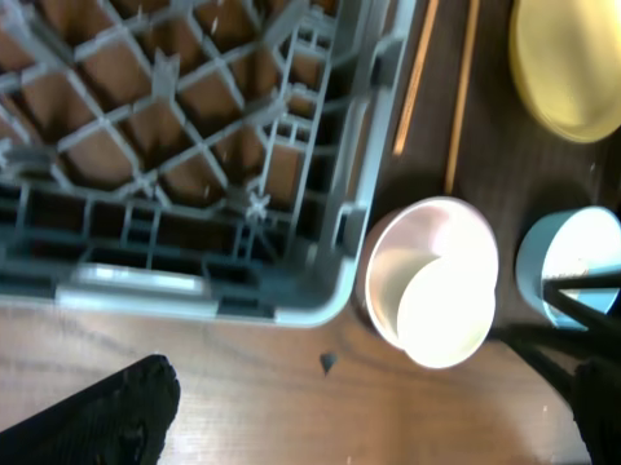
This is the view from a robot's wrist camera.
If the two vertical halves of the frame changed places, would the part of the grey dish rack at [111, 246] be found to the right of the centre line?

Yes

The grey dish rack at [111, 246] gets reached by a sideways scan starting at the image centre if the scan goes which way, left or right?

Left

